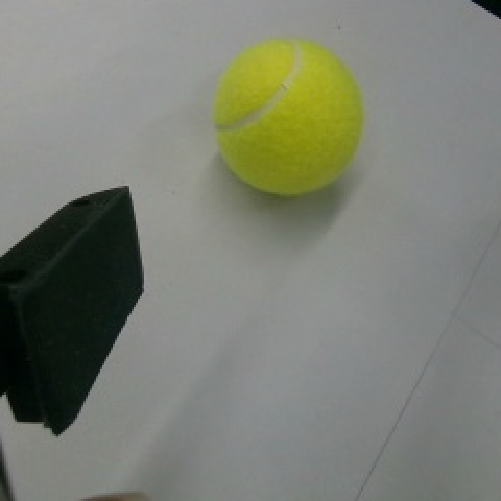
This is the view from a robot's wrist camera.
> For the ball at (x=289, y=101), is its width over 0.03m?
yes
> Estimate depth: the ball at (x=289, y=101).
0.172m
